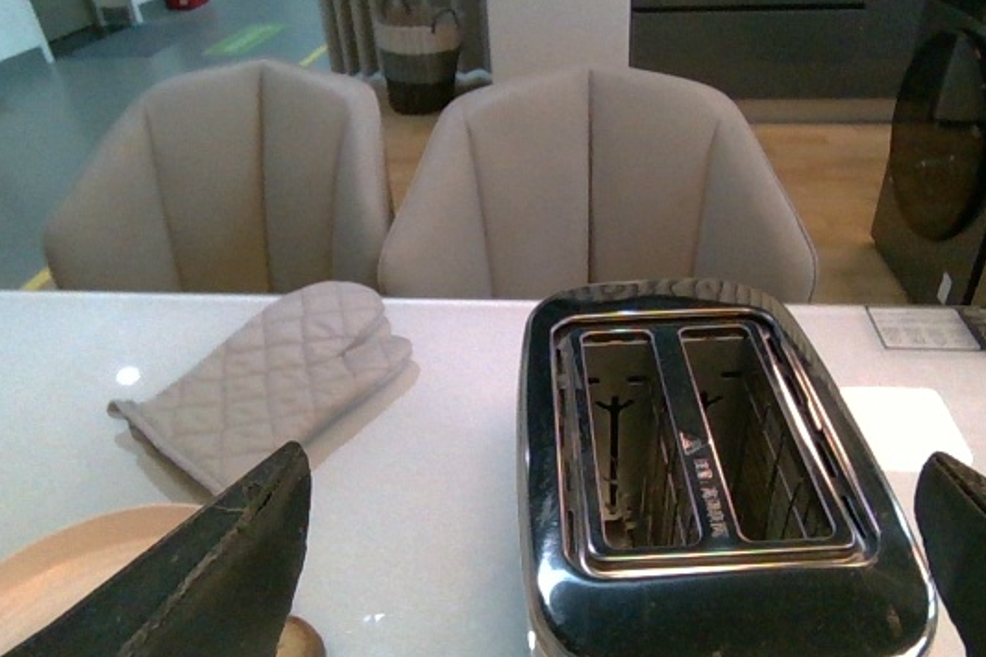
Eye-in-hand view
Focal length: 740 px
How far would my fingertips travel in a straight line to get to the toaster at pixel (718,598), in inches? About 7.5 inches from the toaster at pixel (718,598).
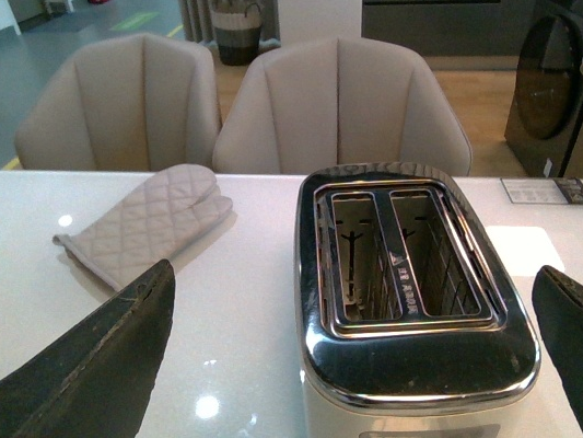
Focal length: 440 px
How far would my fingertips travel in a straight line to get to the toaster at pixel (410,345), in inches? About 7.5 inches from the toaster at pixel (410,345).
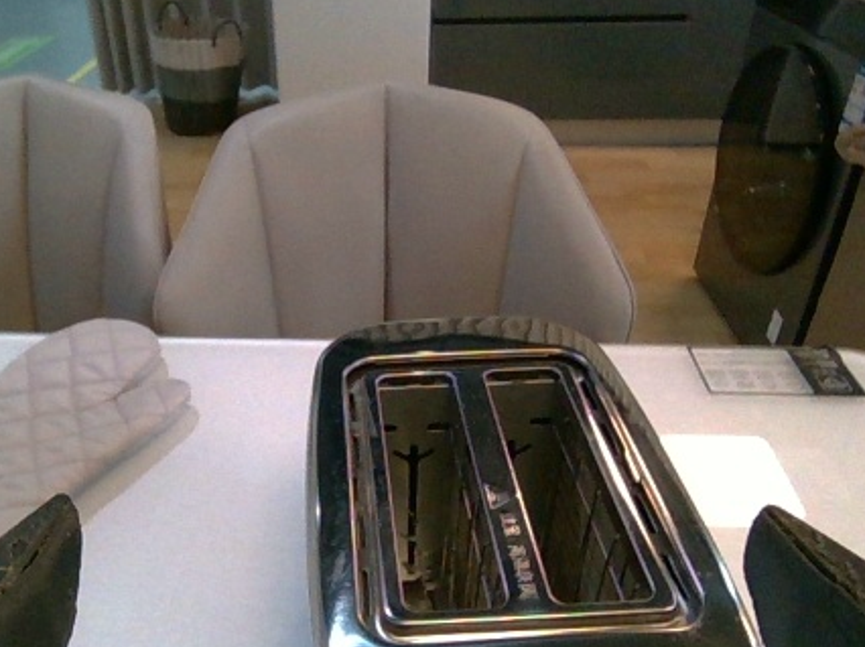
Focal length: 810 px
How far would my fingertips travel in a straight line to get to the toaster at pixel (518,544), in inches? About 8.7 inches from the toaster at pixel (518,544).
